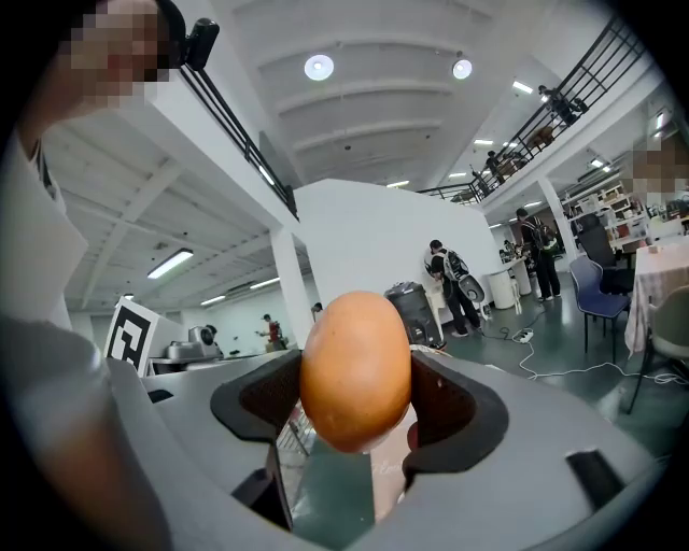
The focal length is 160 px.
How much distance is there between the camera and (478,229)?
2.79m

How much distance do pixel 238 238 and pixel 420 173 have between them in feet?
24.11

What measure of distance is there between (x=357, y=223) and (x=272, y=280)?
116.25 inches

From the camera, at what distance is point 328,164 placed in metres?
4.68

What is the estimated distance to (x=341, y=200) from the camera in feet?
9.61

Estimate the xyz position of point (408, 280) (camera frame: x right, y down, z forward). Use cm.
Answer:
(100.5, 10.8, 271.3)

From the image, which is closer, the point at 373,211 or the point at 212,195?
the point at 212,195

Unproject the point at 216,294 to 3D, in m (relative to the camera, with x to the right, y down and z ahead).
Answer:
(-4.126, 0.627, 4.181)

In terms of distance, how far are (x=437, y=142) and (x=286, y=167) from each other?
5152mm

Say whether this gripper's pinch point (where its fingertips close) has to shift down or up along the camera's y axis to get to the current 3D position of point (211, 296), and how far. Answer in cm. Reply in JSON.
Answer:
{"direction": "down", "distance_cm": 64.7}

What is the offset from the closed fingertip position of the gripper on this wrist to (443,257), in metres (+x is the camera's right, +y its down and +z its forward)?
(1.335, -0.288, 2.035)

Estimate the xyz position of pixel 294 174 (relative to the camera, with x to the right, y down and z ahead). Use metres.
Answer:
(-1.584, -2.817, 4.055)

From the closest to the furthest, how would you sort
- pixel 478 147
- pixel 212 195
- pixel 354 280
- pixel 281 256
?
1. pixel 212 195
2. pixel 281 256
3. pixel 354 280
4. pixel 478 147

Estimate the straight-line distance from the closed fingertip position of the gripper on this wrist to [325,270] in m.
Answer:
2.71

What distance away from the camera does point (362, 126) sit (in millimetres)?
3568

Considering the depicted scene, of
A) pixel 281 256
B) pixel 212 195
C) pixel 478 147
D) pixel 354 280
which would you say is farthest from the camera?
pixel 478 147

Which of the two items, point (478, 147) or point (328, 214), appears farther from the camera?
point (478, 147)

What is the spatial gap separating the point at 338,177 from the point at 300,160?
5.342 ft

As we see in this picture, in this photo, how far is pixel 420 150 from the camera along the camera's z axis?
482.1 cm

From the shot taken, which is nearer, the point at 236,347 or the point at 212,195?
the point at 212,195

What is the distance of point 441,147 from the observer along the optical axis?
14.665 feet

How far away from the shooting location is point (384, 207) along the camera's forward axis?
2.89 metres

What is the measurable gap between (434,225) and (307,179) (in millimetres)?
4410

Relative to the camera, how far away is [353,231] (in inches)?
112.05

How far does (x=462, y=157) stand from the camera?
425.9cm

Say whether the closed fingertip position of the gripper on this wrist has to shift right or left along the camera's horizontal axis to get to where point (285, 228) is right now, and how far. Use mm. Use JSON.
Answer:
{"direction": "left", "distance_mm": 884}

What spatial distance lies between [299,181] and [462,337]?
17.896 ft
